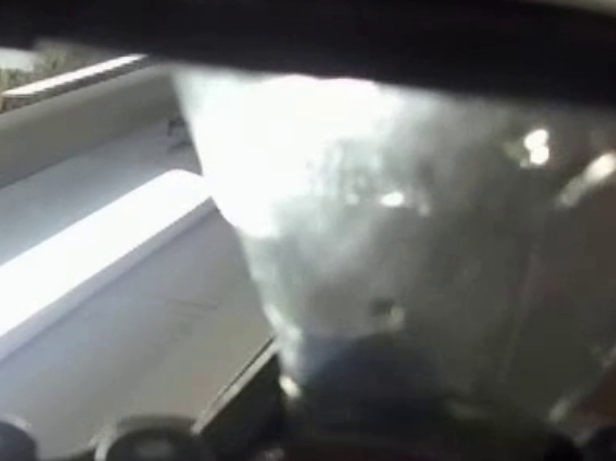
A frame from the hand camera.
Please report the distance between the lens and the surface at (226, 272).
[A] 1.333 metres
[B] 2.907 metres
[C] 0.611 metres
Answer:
C
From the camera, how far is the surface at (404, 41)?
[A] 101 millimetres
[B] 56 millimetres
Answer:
A
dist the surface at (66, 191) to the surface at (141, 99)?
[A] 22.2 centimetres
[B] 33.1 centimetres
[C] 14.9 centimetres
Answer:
A
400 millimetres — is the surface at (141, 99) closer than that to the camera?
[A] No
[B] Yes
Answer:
A
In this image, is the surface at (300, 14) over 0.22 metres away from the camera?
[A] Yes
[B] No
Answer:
B
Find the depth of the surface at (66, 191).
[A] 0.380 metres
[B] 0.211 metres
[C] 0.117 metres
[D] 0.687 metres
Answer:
D
